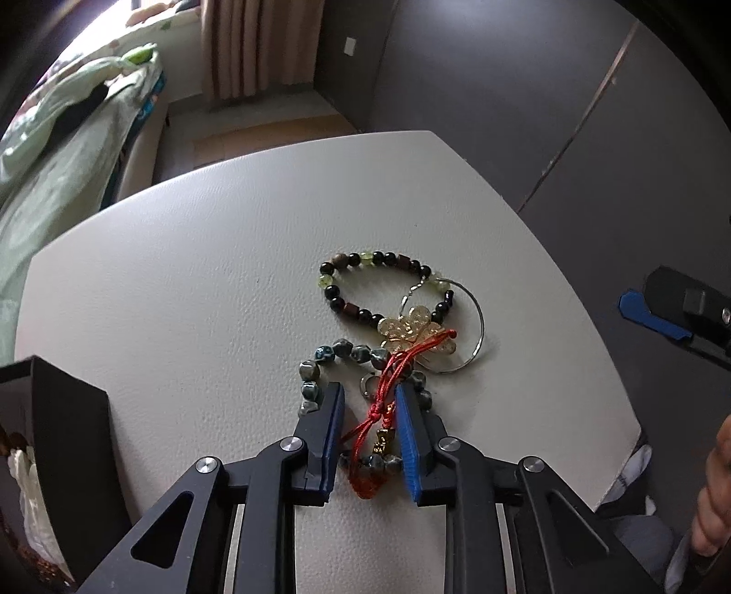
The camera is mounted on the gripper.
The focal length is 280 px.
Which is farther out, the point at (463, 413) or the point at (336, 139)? the point at (336, 139)
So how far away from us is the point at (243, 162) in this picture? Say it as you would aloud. seven inches
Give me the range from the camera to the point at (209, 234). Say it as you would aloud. six inches
